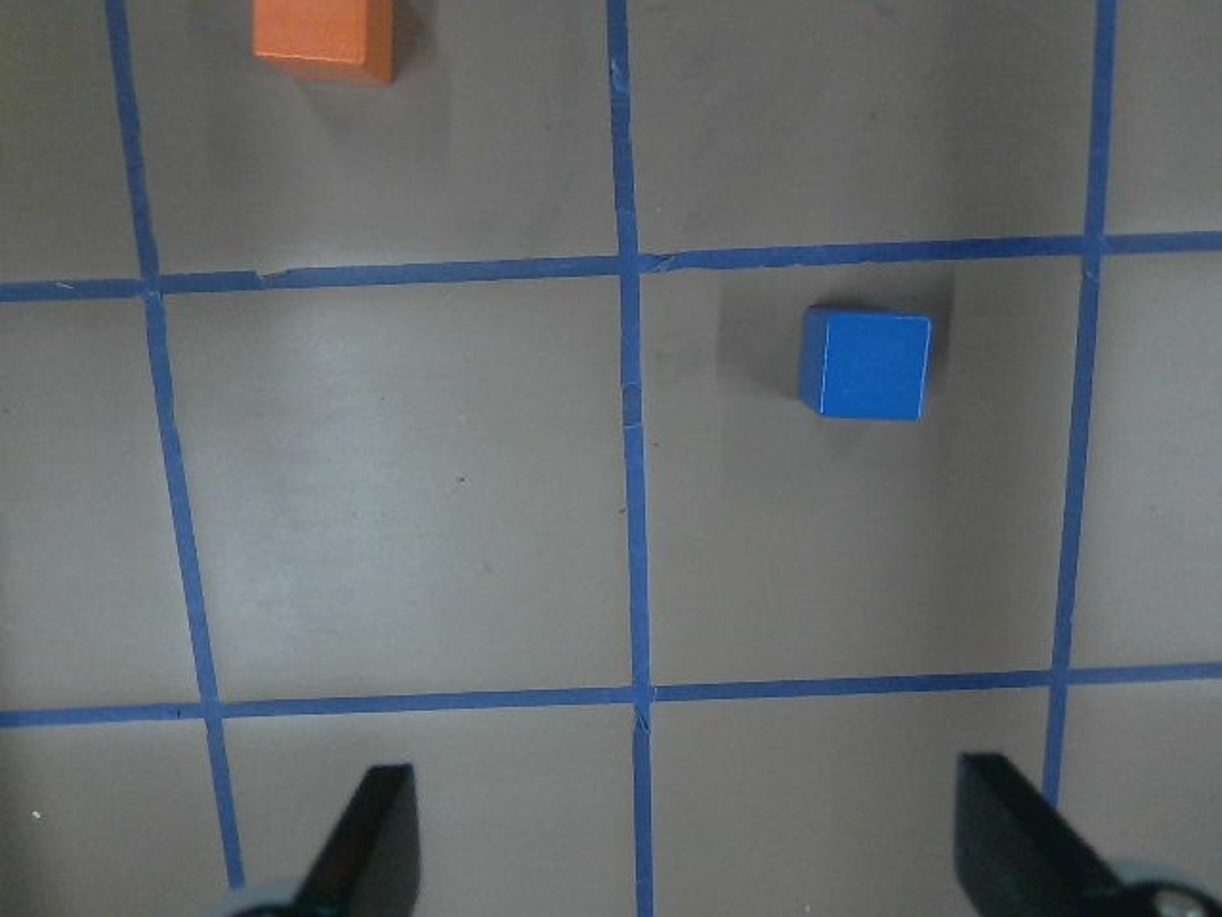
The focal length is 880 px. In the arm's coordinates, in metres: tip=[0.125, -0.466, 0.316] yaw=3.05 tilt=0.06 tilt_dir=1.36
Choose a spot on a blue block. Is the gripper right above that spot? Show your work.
Blue block: at (863, 358)
Where the gripper would land: (643, 475)
Gap right in the image ≈ 0.103 m
Gap up in the image ≈ 0.064 m
Image right, in the arm's axes = (cos(yaw), sin(yaw)) = (cos(3.05), sin(3.05)) = (-0.996, 0.091)
Image up, in the arm's axes = (-sin(yaw), cos(yaw)) = (-0.091, -0.996)
Move = gap right × image right + gap up × image up = 0.103 × (-0.996, 0.091) + 0.064 × (-0.091, -0.996) = (-0.108, -0.054) m
Target = tip + move = (0.125, -0.466) + (-0.108, -0.054) = (0.017, -0.520) m
Length of the move = √((-0.108)² + (-0.054)²) = 0.121 m
Lined up (within 0.02 m)? 0.121 ≥ 0.02, so no
